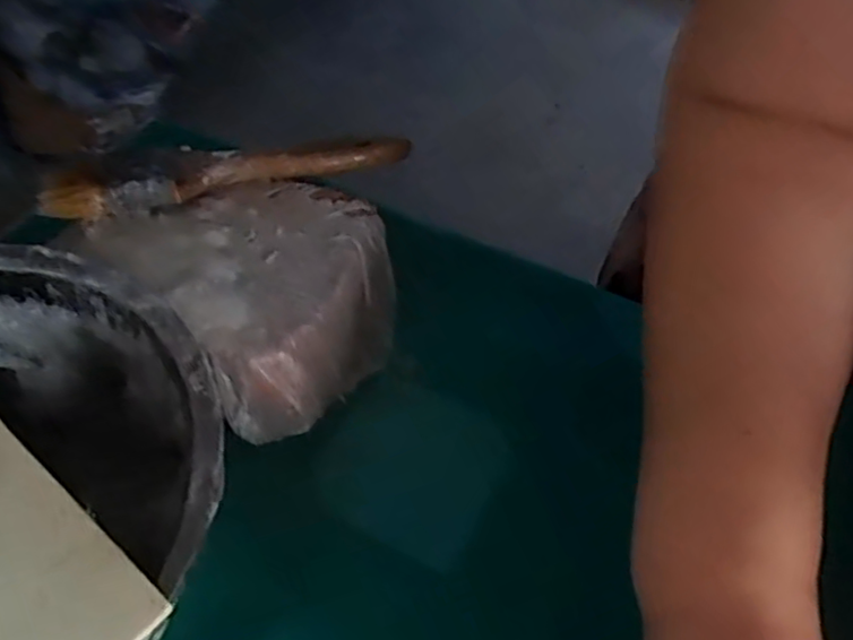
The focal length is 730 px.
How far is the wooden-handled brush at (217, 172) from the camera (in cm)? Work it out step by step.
Edge pixels: (37, 197), (406, 156)
Physical size across the line of sight ≈ 18.5 cm
Size in pixels = √((406 − 37)² + (197 − 156)²) = 371 px
Depth = focal length × physical size / size in pixels = 730 × 18.5 / 371 = 36.4 cm
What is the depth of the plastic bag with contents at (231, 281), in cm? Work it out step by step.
Edge pixels: (54, 247), (388, 247)
Physical size across the line of sight ≈ 16.3 cm
Size in pixels = 388 − 54 = 334 px
Depth = focal length × physical size / size in pixels = 730 × 16.3 / 334 = 35.6 cm
